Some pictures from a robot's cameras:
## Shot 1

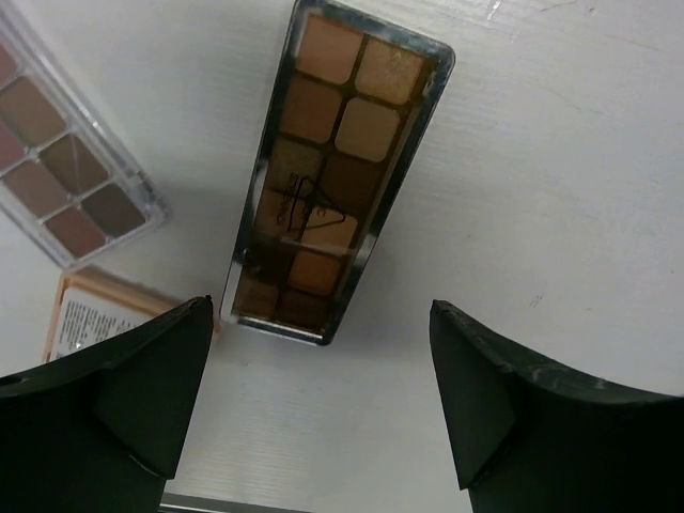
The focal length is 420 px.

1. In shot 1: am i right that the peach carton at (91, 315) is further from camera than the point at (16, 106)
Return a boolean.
true
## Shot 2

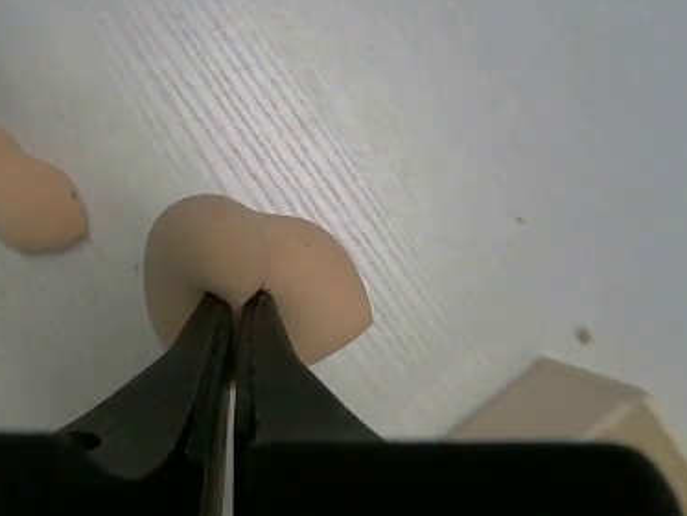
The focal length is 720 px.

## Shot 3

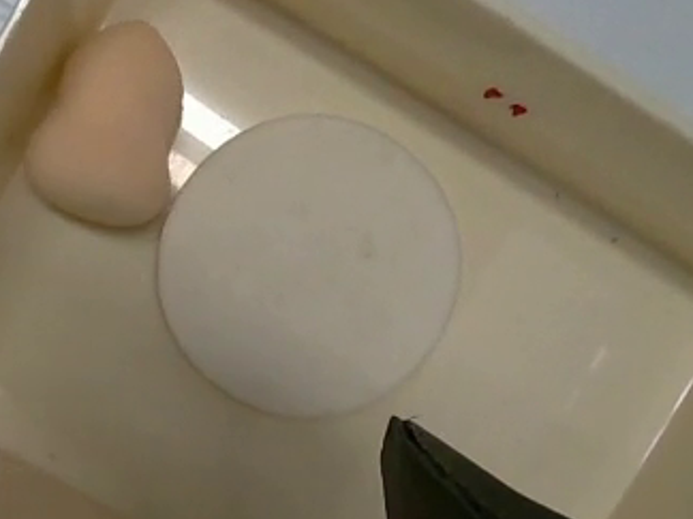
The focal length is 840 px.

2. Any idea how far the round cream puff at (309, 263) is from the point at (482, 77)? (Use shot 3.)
6.8 cm
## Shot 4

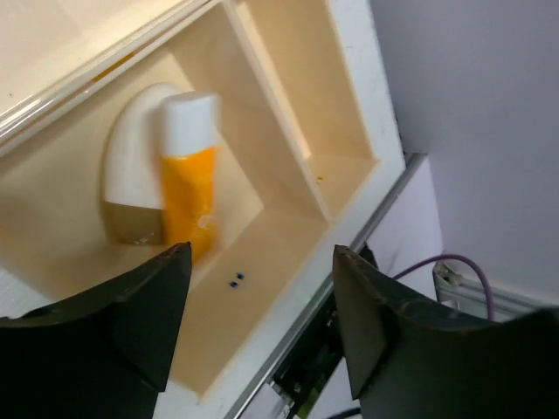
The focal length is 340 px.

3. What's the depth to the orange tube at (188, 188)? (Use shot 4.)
18.5 cm
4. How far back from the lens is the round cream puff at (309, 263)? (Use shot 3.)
24.5 cm
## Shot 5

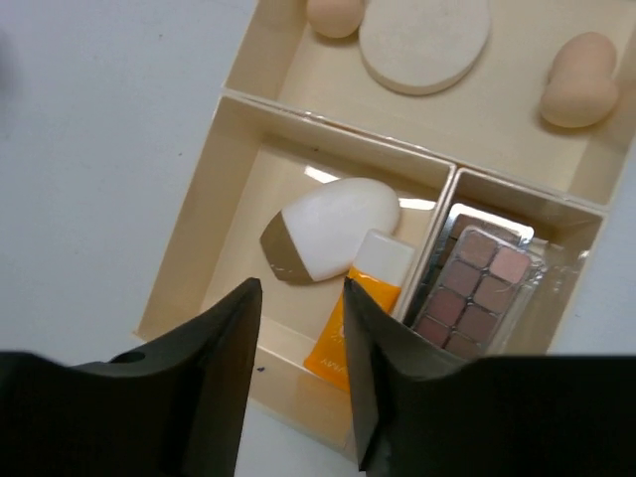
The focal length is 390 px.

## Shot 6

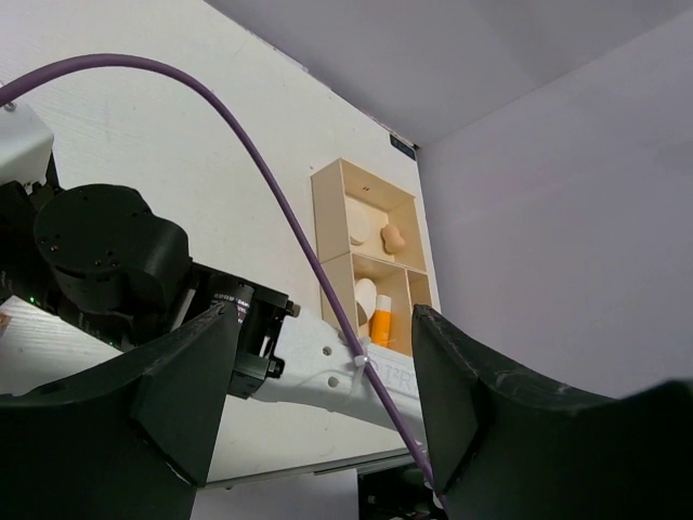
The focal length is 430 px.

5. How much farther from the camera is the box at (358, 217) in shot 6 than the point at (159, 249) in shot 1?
62.0 cm
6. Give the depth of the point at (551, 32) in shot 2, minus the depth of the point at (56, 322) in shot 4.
24.2 cm
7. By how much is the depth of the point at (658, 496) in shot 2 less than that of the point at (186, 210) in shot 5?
21.3 cm
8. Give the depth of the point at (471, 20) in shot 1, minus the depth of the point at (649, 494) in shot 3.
-13.7 cm
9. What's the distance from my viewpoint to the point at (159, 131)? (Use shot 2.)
28.0 cm
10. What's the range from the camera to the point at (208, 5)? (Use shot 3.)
25.0 cm
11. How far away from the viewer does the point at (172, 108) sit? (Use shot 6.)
57.0 cm
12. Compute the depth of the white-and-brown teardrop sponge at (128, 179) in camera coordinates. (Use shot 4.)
19.0 cm
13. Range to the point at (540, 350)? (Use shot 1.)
20.4 cm
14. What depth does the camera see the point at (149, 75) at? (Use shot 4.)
21.2 cm
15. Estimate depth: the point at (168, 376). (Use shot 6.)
9.1 cm
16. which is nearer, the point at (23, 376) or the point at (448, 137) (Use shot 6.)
the point at (23, 376)
